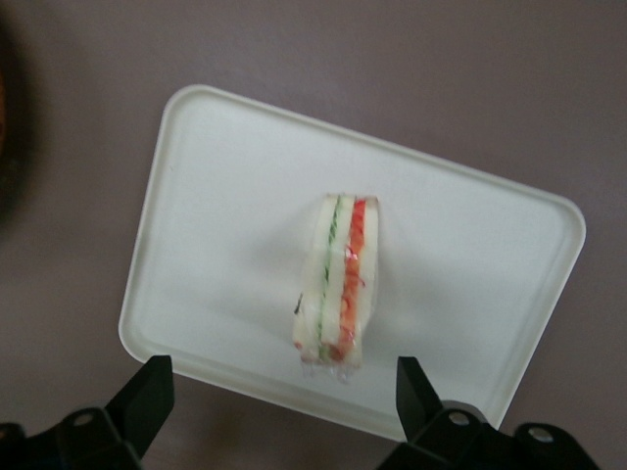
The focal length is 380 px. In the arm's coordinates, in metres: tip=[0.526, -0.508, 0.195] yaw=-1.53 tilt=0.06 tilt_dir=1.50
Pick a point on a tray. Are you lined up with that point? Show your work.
Tray: at (216, 196)
Where the gripper would land: (311, 273)
Gap right in the image ~ -0.087 m
Gap up in the image ~ 0.064 m
Image right, in the arm's axes = (cos(yaw), sin(yaw)) = (cos(-1.53), sin(-1.53)) = (0.041, -0.999)
Image up, in the arm's axes = (-sin(yaw), cos(yaw)) = (0.999, 0.041)
Move = gap right * image right + gap up * image up = -0.087 * (0.041, -0.999) + 0.064 * (0.999, 0.041) = (0.060, 0.090) m
Target = tip + move = (0.526, -0.508) + (0.060, 0.090) = (0.586, -0.418) m
Distance to move = sqrt(0.060**2 + 0.090**2) = 0.108 m
Lined up (within 0.02 m)? 0.108 >= 0.02, so no
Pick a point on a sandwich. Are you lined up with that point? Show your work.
Sandwich: at (338, 284)
Where the gripper would land: (311, 273)
Gap right in the image ~ 0.023 m
Gap up in the image ~ -0.007 m
Image right, in the arm's axes = (cos(yaw), sin(yaw)) = (cos(-1.53), sin(-1.53)) = (0.041, -0.999)
Image up, in the arm's axes = (-sin(yaw), cos(yaw)) = (0.999, 0.041)
Move = gap right * image right + gap up * image up = 0.023 * (0.041, -0.999) + (-0.007) * (0.999, 0.041) = (-0.006, -0.023) m
Target = tip + move = (0.526, -0.508) + (-0.006, -0.023) = (0.520, -0.531) m
Distance to move = sqrt((-0.006)**2 + (-0.023)**2) = 0.024 m
Lined up (within 0.02 m)? 0.024 >= 0.02, so no
